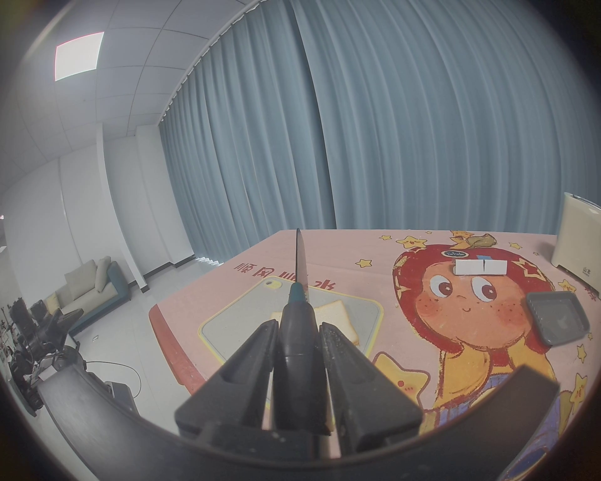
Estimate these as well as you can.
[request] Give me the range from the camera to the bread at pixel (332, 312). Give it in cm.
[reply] Estimated at 22.1 cm.
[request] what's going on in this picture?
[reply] a dark gripper is holding a knife over a table with a pink cartoon-print cover, in a room with a long blue-grey curtain and a sofa off to the left.
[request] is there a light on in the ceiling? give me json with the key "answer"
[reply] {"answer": "yes"}
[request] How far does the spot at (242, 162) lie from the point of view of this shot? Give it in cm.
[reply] About 138.4 cm.
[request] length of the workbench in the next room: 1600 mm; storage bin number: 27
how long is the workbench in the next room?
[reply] 1600 mm
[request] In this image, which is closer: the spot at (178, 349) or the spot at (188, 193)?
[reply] Pretty sure it's the spot at (178, 349).
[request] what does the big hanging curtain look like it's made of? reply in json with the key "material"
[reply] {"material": "fabric"}
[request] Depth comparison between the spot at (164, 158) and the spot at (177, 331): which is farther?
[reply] The spot at (164, 158) sits farther back.
